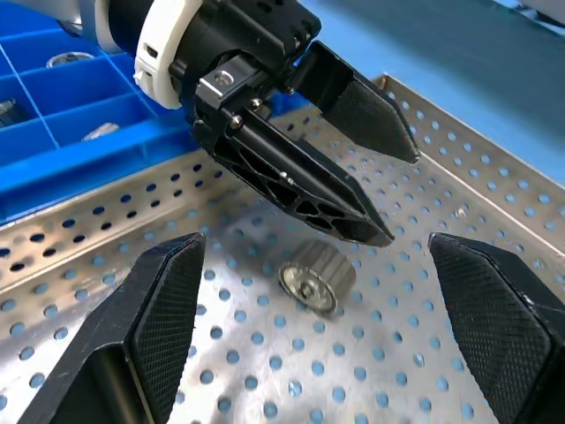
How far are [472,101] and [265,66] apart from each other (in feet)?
0.97

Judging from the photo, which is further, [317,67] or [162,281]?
[317,67]

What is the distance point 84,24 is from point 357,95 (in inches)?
4.88

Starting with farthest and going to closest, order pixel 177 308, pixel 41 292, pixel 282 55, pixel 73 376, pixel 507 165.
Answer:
pixel 507 165
pixel 41 292
pixel 282 55
pixel 177 308
pixel 73 376

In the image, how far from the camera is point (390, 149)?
178 mm

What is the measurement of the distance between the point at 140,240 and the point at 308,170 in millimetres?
116

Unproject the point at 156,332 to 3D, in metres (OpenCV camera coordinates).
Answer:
(-0.023, 0.023, 0.067)

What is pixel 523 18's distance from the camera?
506 millimetres

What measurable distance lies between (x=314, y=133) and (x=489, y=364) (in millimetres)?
207

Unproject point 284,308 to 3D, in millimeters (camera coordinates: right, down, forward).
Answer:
(4, 52, 184)

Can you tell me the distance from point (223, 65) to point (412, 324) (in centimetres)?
16.1

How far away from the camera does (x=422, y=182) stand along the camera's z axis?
262mm

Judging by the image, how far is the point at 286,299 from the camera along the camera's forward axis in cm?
18.8

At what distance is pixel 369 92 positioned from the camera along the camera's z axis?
0.17 m

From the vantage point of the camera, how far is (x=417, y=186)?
0.848ft

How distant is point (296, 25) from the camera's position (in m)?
0.14

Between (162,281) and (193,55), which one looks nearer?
(162,281)

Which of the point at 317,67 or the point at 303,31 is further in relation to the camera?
the point at 317,67

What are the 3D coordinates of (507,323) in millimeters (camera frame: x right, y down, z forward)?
(45, 22, 67)

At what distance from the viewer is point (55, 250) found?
17.4 centimetres

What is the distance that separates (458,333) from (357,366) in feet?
0.32

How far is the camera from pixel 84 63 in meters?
0.23

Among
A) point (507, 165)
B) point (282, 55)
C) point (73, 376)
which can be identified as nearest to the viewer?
point (73, 376)
